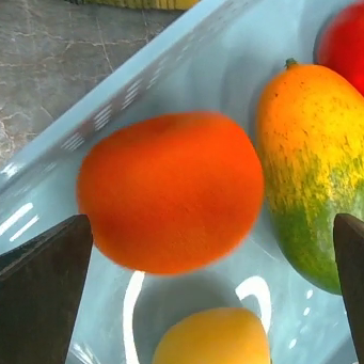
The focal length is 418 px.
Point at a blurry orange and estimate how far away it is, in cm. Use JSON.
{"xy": [170, 190], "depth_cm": 14.5}
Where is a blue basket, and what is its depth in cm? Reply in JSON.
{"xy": [51, 182], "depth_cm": 20.0}
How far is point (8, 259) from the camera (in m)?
0.102
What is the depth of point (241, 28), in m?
0.225
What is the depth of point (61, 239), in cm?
12.0
